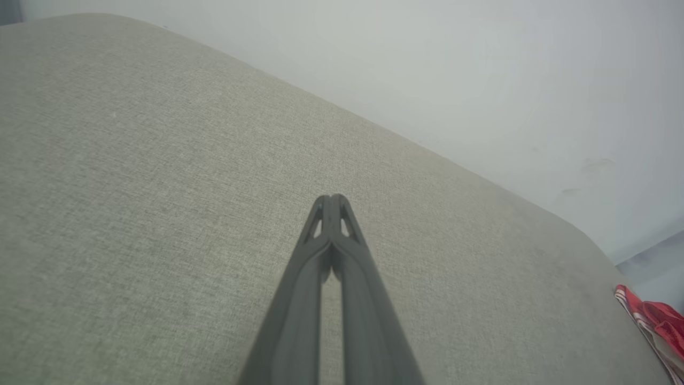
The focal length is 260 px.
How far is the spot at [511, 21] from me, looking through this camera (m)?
About 0.505 metres
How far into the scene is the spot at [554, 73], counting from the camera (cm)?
About 55.7 centimetres
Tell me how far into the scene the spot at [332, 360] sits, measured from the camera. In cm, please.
About 16.6 centimetres
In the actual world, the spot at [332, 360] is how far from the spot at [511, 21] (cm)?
About 64.5 centimetres
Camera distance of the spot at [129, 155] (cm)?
About 19.8 centimetres
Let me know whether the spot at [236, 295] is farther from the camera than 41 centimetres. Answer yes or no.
No
